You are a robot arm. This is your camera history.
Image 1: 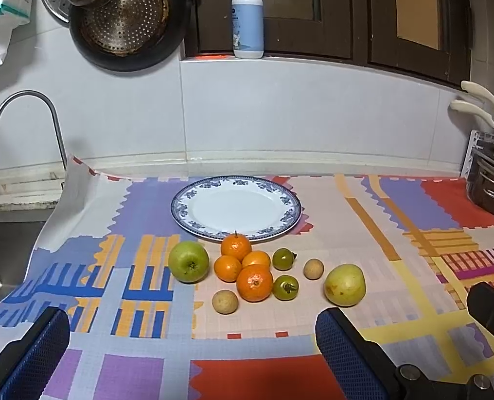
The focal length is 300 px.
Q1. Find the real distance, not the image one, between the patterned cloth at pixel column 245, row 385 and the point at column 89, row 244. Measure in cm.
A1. 31.3 cm

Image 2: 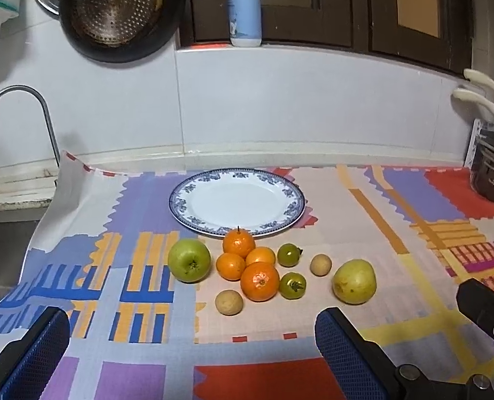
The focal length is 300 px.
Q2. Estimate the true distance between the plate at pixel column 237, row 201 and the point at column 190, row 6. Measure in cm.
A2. 39.4 cm

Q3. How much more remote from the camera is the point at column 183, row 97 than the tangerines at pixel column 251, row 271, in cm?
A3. 21.9 cm

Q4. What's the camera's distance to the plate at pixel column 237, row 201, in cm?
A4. 49.3 cm

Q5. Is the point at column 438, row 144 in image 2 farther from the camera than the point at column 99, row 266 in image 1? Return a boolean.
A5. true

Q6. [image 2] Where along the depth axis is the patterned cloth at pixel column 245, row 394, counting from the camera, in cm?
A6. 21.2 cm

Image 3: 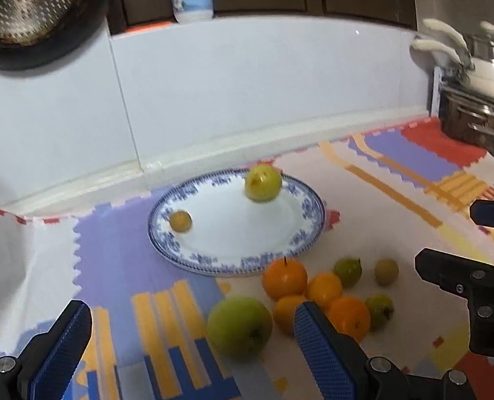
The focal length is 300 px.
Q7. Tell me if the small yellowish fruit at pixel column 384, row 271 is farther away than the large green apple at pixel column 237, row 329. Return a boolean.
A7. true

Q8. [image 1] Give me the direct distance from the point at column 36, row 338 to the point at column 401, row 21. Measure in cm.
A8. 81.3 cm

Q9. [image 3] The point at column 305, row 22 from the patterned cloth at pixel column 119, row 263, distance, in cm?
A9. 46.5 cm

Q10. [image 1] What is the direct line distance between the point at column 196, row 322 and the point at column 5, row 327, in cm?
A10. 24.8 cm

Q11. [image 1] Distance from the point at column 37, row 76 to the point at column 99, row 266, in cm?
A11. 43.0 cm

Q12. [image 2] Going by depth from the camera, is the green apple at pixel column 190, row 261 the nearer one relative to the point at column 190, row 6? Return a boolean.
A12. true

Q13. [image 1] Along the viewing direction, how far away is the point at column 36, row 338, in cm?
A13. 6.8 cm

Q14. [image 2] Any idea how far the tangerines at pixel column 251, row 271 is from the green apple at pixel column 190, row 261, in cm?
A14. 6.7 cm

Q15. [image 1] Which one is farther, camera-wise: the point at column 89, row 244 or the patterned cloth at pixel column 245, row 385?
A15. the point at column 89, row 244

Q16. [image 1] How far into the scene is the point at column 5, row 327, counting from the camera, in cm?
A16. 25.4 cm

